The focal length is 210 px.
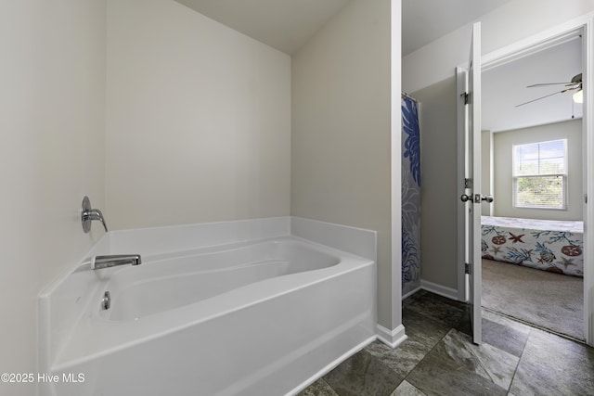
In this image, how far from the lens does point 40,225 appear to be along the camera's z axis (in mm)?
624

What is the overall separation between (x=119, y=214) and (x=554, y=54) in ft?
14.1

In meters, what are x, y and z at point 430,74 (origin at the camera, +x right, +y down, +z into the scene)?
(1.34, -1.24, 2.16)

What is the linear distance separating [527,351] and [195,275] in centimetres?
215

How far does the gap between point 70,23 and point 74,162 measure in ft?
1.85

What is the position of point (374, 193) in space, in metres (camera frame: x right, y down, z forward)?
(0.54, -0.03, 1.48)

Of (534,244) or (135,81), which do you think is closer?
(135,81)

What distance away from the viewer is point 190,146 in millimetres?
1690

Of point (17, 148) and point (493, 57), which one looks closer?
point (17, 148)

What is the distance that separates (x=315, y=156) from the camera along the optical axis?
1970mm

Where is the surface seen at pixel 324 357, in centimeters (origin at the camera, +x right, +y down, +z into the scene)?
(15, 87, 116)

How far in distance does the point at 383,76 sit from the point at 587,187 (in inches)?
56.9

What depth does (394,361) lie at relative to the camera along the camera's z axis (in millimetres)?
1231

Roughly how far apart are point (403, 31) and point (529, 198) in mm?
5144

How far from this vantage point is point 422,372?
45.1 inches

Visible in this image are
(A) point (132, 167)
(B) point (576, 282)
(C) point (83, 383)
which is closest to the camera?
(C) point (83, 383)

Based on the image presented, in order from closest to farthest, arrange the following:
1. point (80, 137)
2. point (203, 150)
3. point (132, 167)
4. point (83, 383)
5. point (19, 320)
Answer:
point (19, 320) → point (83, 383) → point (80, 137) → point (132, 167) → point (203, 150)

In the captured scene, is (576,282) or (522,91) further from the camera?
(522,91)

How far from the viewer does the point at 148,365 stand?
69 cm

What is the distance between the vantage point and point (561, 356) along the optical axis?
124cm

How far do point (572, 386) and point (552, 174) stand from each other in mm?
5348

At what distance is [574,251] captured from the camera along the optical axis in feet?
7.99

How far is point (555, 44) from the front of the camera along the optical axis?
1522 mm
